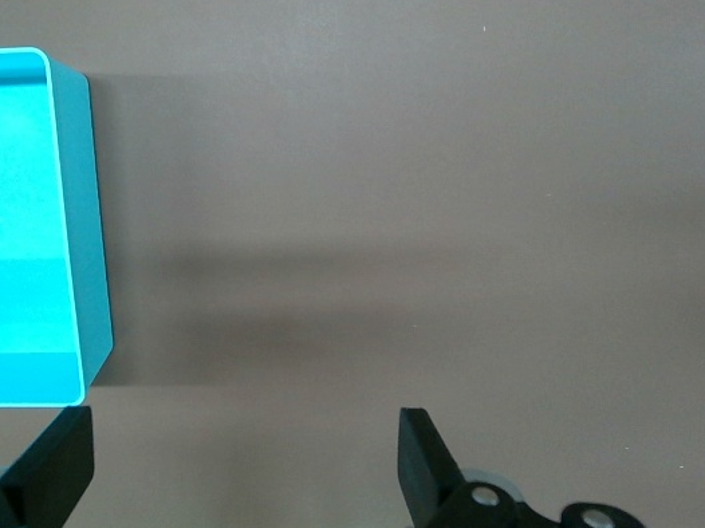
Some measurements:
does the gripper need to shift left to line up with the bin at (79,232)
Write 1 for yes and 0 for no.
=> 1
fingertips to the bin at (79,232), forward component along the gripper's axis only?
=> Something like 0.328 m.
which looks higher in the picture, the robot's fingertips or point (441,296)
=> In the picture, point (441,296) appears higher than the robot's fingertips.
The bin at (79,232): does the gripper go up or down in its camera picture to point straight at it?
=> Shift up, then it points at the bin at (79,232).
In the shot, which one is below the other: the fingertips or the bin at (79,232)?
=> In the shot, the fingertips are below the bin at (79,232).
